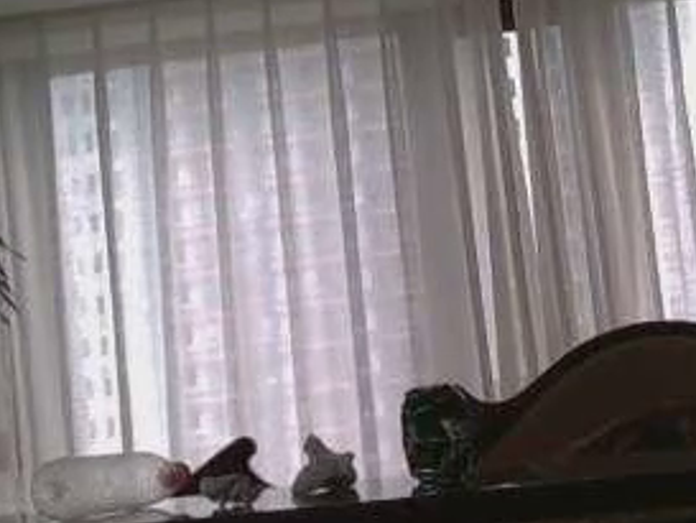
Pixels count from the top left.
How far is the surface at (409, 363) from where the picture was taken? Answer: 3.10 m
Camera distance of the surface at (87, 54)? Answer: 3.46 m
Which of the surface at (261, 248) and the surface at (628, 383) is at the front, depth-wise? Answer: The surface at (628, 383)
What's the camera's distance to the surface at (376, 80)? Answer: 3.28 m
